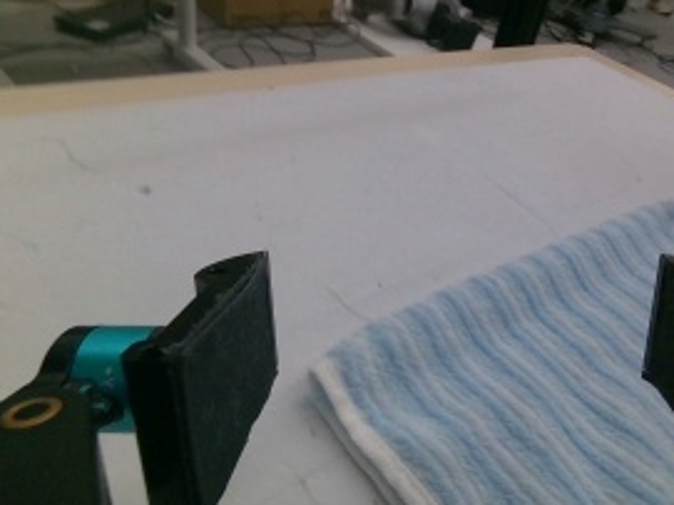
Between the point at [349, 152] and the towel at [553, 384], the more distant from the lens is the point at [349, 152].
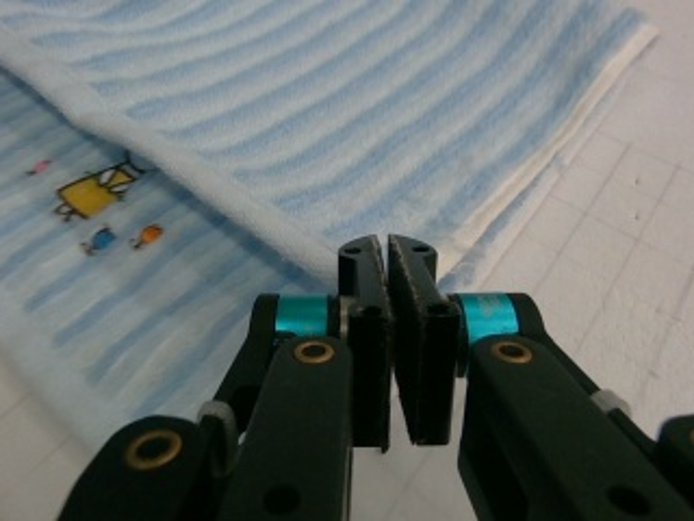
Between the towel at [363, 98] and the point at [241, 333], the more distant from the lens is the towel at [363, 98].
